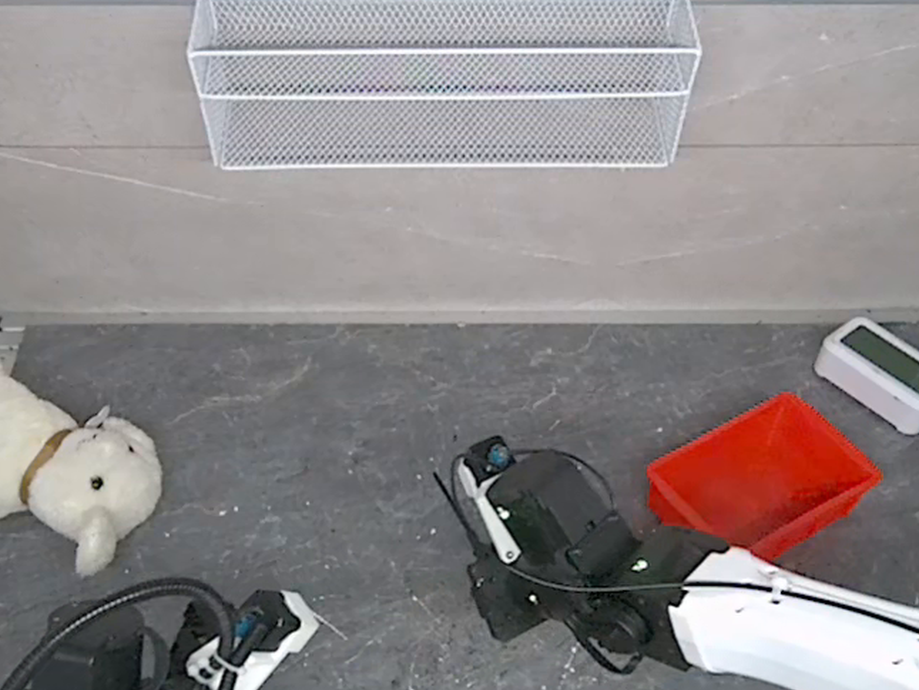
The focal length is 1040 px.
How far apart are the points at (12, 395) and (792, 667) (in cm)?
77.7
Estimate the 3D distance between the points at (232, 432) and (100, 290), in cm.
27.2
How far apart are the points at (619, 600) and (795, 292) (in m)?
0.74
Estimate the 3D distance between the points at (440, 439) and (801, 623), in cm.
59.8
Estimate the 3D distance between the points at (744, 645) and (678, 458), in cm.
45.3
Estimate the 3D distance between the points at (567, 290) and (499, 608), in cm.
54.8
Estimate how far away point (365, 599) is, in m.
1.01
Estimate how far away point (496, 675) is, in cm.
94.9
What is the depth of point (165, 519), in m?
1.06
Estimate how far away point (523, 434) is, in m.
1.13
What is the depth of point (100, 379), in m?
1.18
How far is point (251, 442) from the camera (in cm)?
112.3
